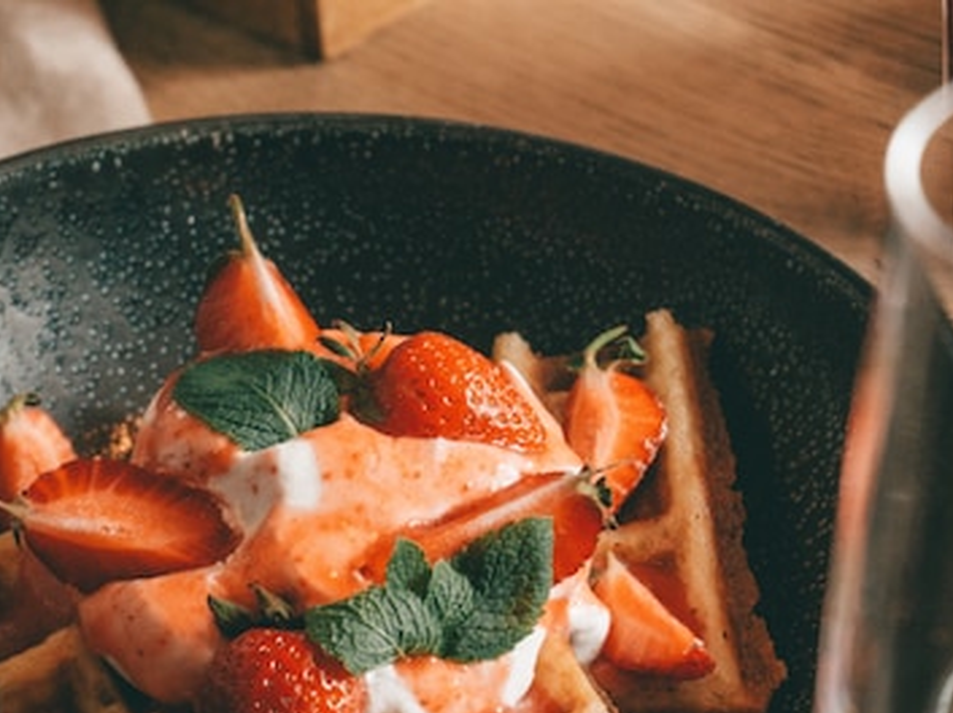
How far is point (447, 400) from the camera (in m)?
0.631
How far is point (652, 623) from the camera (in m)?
0.639
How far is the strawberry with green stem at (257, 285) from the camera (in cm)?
67.0
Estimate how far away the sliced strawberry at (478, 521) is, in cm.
61.9
